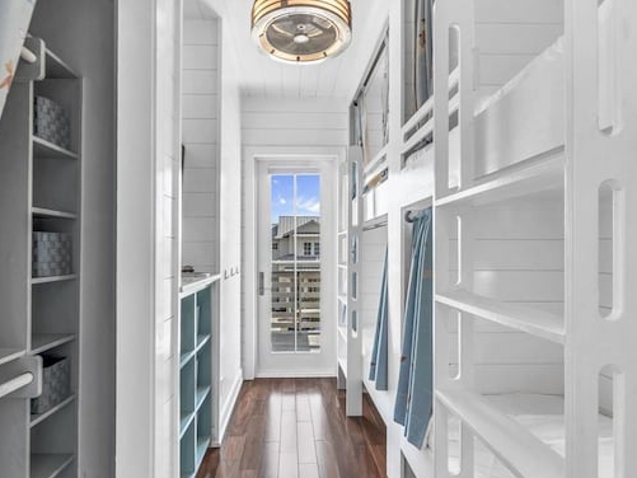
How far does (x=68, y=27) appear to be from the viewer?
1717 mm

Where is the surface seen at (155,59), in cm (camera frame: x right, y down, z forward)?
(-54, -60, 165)

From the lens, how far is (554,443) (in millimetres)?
1627

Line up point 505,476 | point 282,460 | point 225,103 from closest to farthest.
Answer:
point 505,476 < point 282,460 < point 225,103

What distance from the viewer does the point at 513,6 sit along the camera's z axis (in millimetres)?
2136

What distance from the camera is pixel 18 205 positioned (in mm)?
1399

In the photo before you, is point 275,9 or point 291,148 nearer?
point 275,9

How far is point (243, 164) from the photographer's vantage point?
176 inches

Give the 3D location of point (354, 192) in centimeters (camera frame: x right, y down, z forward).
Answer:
(27, -36, 392)

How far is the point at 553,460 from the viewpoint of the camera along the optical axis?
95cm

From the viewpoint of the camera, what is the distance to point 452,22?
4.61 ft

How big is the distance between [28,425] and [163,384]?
1.50 ft

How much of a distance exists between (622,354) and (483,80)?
160 cm

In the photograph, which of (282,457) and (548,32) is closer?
(548,32)

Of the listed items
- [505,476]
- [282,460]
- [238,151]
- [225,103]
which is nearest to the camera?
[505,476]

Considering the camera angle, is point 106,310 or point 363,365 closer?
point 106,310

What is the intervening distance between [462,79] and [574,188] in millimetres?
653

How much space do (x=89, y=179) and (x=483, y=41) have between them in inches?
65.2

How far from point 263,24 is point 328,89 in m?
2.21

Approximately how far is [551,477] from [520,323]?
284 mm

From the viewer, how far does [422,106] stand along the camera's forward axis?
205 cm

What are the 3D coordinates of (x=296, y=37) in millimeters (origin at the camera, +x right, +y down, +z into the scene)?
(-103, -942, 2361)

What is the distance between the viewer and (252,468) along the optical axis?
2.63 meters
